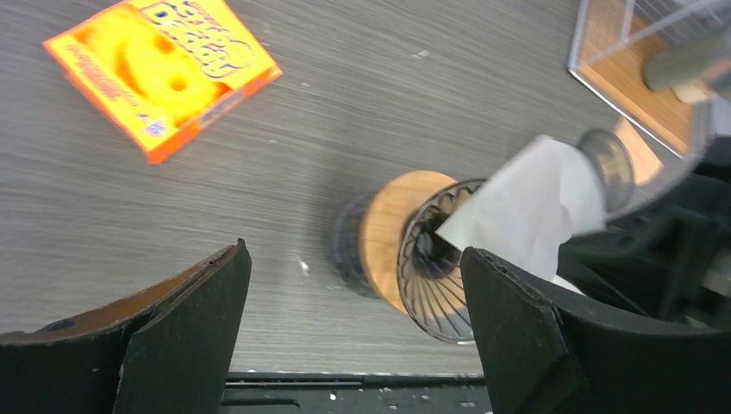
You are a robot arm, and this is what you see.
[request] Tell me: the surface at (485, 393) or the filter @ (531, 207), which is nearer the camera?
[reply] filter @ (531, 207)
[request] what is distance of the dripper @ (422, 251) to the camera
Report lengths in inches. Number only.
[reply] 11.7
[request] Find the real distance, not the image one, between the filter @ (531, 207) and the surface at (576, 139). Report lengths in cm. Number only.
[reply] 42.8
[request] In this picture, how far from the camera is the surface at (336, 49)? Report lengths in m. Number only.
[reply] 0.411
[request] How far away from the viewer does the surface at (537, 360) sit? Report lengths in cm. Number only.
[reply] 8.7
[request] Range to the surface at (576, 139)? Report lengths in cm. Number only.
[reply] 55.6
